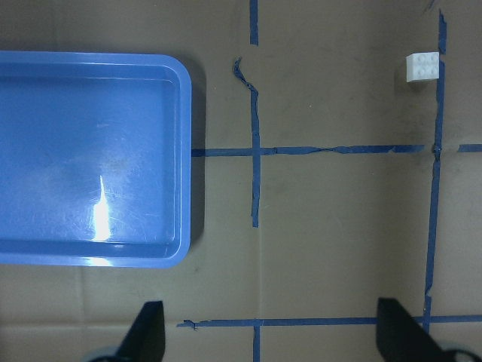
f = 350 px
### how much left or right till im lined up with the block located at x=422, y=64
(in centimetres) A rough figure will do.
21 cm right

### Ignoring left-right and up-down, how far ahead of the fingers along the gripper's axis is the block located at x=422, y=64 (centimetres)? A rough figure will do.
28 cm

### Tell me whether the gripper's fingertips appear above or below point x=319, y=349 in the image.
above

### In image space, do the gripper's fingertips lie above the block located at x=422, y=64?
no

